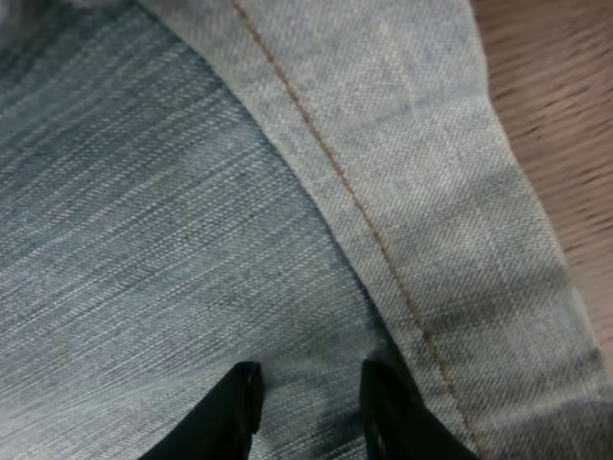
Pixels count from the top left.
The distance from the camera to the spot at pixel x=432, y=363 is 9.4 cm.
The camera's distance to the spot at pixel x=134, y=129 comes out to 8.1 cm.
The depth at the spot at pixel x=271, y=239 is 8.7 cm.
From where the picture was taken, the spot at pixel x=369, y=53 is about 7.7 cm away.
